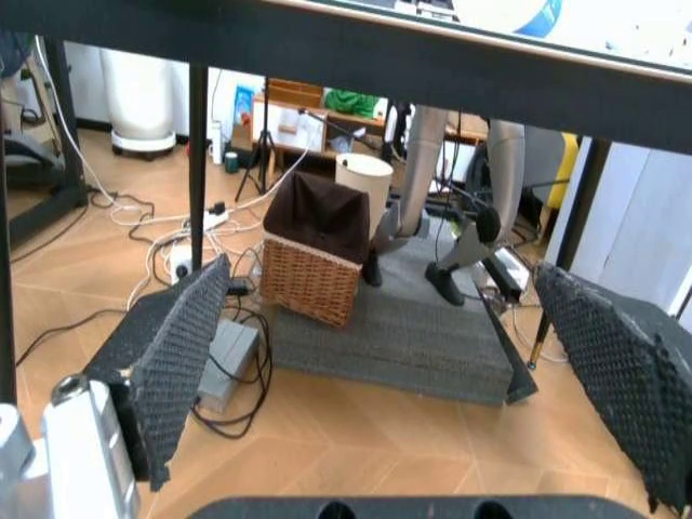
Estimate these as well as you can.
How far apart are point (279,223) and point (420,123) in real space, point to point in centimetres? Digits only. 46.8
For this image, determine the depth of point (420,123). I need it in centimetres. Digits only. 102.7
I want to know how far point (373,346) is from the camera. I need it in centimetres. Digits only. 108.8
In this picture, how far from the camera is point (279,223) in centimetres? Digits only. 103.6
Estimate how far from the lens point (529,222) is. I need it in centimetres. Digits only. 231.0
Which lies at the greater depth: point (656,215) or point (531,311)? point (531,311)
